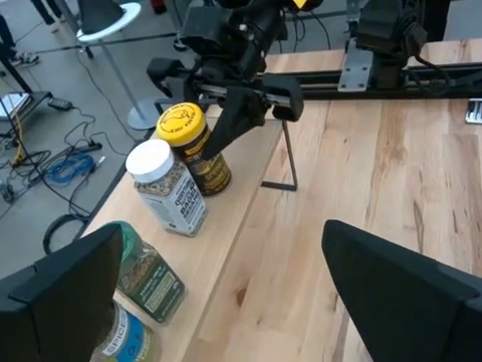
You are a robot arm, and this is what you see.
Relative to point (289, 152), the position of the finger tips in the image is lower.
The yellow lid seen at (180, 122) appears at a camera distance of 0.32 m.
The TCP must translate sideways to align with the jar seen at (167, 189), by 0.04 m left.
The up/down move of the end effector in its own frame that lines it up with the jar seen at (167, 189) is 0.05 m down.
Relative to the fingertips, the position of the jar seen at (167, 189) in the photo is higher.
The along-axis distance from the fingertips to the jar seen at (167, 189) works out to 0.19 m.
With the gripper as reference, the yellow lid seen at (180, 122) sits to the left.
